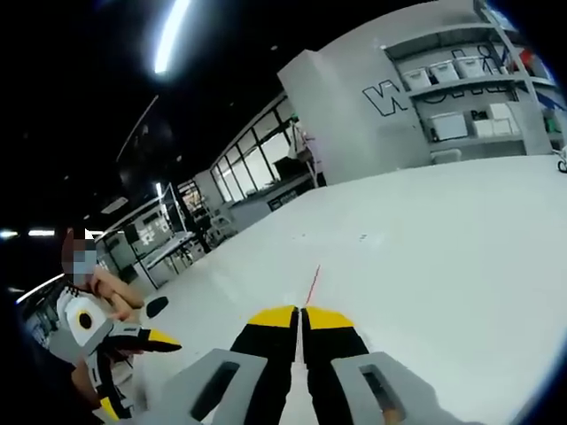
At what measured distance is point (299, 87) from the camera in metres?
2.372

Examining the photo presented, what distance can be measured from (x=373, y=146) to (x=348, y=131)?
412 mm

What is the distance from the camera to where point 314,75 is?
2169mm

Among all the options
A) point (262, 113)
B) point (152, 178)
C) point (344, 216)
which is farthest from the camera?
point (262, 113)

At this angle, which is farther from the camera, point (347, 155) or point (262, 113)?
point (262, 113)

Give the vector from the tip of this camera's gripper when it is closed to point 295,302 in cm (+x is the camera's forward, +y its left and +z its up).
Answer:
(16.5, 1.0, -8.2)

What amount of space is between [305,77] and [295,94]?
13.13 inches

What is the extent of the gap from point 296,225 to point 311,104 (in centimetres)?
250.2

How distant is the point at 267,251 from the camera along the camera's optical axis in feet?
1.883

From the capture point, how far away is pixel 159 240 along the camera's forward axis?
4.057 meters

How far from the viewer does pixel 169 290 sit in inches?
22.56

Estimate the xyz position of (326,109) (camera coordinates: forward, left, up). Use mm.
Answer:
(2362, -470, 1637)

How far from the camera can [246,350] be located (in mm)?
62

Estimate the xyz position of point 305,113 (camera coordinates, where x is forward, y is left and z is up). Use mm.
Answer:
(2558, -168, 1663)

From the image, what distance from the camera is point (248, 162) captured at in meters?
4.642

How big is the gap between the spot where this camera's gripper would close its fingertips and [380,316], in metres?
0.134

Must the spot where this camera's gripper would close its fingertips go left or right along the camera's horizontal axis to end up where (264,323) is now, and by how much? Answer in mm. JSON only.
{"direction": "left", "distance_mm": 26}

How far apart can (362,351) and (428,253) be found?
0.267 metres

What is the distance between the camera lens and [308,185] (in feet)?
9.711

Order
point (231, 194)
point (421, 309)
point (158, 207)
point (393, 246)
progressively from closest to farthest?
point (421, 309)
point (393, 246)
point (158, 207)
point (231, 194)

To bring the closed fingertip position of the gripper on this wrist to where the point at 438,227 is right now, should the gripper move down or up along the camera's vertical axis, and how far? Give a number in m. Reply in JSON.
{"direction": "up", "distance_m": 0.041}

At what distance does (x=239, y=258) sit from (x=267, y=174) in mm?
4057

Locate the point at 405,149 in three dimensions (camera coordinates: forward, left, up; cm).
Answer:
(203.5, -147.5, 95.3)

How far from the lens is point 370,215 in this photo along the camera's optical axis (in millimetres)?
495

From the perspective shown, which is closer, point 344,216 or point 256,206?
point 344,216

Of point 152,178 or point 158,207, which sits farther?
point 158,207

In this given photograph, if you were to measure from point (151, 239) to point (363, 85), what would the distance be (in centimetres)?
569.7
